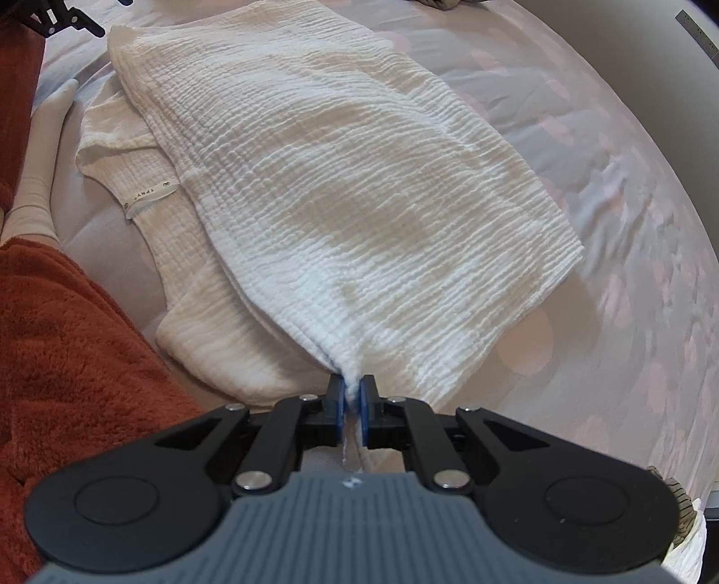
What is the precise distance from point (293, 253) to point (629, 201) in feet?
1.799

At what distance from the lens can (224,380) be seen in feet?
0.581

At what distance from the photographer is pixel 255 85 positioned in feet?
0.811

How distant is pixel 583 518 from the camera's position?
0.039 metres

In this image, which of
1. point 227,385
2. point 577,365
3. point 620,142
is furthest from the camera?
point 620,142

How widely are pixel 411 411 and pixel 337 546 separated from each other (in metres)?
0.055

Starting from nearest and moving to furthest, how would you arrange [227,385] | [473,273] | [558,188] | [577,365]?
[227,385] → [473,273] → [577,365] → [558,188]

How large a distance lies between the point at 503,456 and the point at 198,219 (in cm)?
23.1

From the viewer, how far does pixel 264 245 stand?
0.634 ft

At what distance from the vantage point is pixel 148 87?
0.778ft

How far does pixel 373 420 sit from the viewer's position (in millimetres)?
96

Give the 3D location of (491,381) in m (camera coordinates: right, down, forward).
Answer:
(0.108, 0.062, 0.246)

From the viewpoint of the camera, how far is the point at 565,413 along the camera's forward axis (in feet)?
0.844

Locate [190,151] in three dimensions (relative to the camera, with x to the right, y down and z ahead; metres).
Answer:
(-0.133, -0.122, 0.229)

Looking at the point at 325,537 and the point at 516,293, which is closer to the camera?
the point at 325,537

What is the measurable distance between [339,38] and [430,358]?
1.175 feet

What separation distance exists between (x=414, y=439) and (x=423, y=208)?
0.195 m

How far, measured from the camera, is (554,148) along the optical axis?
0.363m

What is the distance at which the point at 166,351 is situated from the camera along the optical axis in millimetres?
194

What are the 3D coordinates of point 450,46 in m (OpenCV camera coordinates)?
(0.143, -0.380, 0.378)

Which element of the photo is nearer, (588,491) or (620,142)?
(588,491)

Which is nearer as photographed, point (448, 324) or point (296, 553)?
point (296, 553)

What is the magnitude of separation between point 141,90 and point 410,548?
0.388 meters
